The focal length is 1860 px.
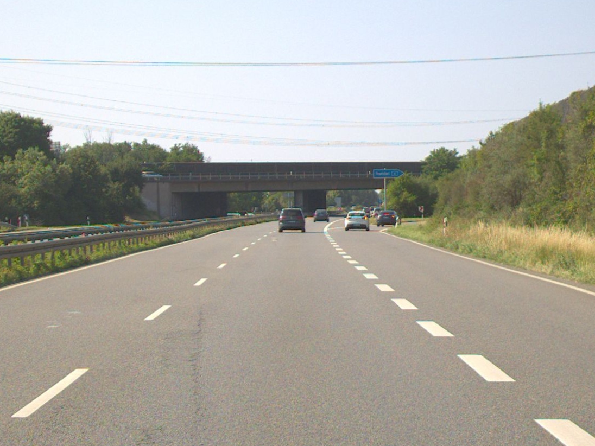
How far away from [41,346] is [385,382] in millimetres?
5690

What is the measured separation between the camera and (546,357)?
19.5m

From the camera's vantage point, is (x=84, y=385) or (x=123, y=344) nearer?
(x=84, y=385)

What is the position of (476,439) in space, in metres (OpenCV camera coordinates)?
(1.20, 1.45, 12.50)

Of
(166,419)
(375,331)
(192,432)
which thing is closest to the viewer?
(192,432)

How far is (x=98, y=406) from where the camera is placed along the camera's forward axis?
1447cm

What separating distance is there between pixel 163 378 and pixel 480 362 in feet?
11.8

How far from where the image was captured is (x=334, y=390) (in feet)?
51.8

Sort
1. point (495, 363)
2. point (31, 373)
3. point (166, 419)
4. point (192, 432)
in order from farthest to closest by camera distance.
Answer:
point (495, 363) → point (31, 373) → point (166, 419) → point (192, 432)

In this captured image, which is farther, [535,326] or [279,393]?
[535,326]

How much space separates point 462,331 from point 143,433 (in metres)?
11.3

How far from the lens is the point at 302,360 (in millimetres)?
19052

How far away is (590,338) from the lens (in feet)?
73.9

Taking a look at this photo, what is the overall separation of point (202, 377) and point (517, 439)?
16.9 feet

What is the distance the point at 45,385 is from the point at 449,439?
4.93 metres

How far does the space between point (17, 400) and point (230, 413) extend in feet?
6.42

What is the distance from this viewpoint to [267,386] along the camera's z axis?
16236 mm

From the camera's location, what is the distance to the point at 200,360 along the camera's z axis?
19.1 metres

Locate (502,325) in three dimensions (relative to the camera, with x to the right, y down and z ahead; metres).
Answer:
(2.79, 1.38, 25.29)

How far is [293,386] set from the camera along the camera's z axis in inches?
638

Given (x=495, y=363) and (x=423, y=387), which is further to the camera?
(x=495, y=363)

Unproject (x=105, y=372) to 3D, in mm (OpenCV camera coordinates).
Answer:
(-1805, 1397, 17504)

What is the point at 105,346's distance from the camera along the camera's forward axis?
2091 cm
